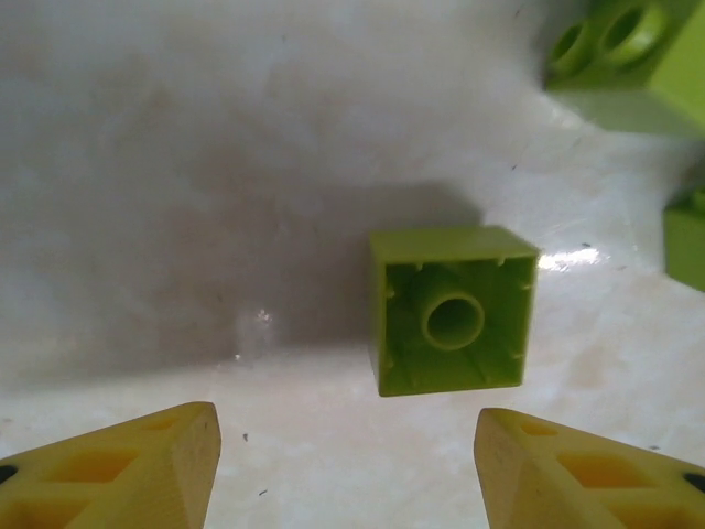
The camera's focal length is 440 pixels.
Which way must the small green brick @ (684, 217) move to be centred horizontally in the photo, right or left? left
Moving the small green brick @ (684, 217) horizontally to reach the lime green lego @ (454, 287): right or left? left
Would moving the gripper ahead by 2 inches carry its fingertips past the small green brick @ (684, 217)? yes
